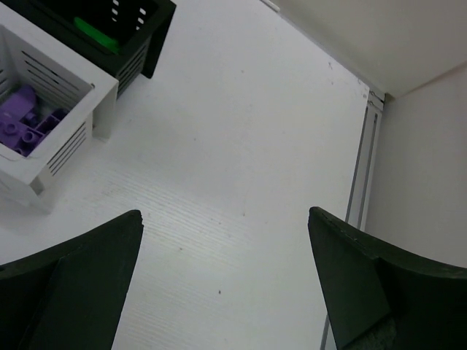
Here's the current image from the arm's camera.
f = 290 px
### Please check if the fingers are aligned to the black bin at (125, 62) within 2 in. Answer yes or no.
no

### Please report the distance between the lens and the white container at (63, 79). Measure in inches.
9.2 in

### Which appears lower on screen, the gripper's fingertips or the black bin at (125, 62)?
the gripper's fingertips

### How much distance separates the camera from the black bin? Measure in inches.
9.5 in

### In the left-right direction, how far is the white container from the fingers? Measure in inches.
left: 5.3 in

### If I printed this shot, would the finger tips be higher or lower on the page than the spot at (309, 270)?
higher

